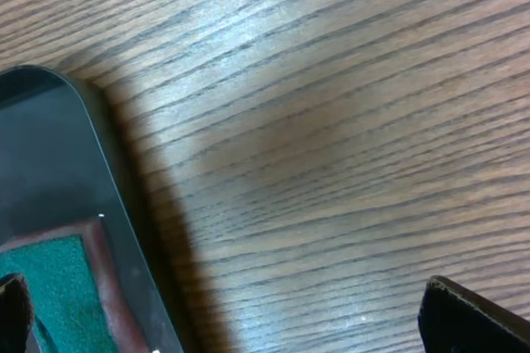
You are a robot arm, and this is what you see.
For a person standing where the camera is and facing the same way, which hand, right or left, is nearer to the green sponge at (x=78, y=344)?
left
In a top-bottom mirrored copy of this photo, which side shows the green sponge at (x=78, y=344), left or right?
left
